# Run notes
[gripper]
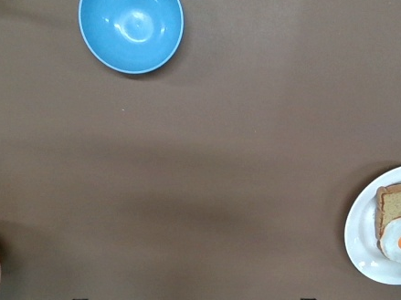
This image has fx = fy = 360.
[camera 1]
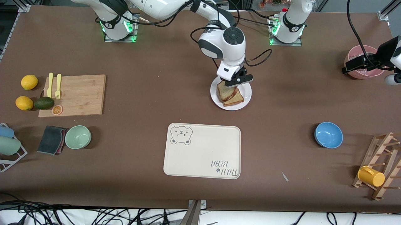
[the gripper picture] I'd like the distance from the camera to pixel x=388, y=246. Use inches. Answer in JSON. {"estimate_in": 22.7}
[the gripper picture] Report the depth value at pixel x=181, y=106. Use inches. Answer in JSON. {"estimate_in": 21.8}
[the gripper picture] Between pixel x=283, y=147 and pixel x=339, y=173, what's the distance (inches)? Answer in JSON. {"estimate_in": 4.3}
